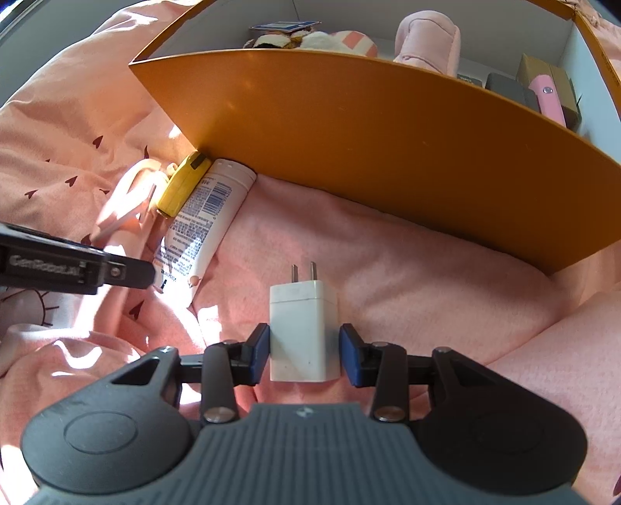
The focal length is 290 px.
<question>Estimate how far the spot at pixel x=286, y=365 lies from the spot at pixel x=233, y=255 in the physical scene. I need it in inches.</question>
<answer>3.7in.</answer>
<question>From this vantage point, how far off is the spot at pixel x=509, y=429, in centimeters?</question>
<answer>4.5cm.</answer>
